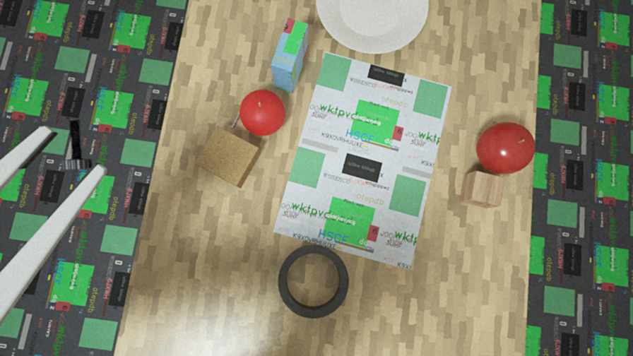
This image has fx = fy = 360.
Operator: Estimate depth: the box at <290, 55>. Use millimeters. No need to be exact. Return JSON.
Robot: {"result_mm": 493}
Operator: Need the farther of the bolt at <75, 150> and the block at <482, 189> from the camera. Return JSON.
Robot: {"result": "block"}
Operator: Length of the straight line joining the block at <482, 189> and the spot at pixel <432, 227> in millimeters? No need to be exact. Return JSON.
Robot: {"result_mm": 90}
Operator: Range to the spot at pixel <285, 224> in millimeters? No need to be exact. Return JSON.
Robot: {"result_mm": 538}
